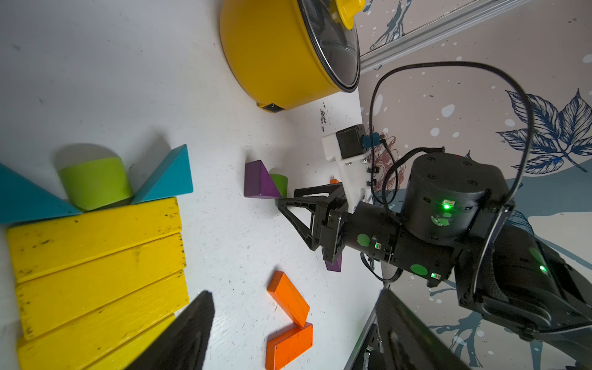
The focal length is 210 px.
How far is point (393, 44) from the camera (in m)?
0.668
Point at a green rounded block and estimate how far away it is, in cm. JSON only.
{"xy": [95, 181], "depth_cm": 14.1}
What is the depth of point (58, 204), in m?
0.118
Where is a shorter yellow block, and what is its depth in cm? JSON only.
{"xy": [130, 351], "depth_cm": 14.8}
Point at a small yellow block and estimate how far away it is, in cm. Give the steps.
Position in the image: (50, 245)
Endpoints: (90, 212), (99, 257)
Apparent size = √((99 - 90)² + (257 - 212)²) = 46 px
Physical size ≈ 2.9 cm
Depth = focal length · physical size / apparent size = 210 · 2.9 / 46 = 13.2 cm
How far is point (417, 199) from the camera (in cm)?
18.3
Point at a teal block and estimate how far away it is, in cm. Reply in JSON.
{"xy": [169, 182], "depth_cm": 16.7}
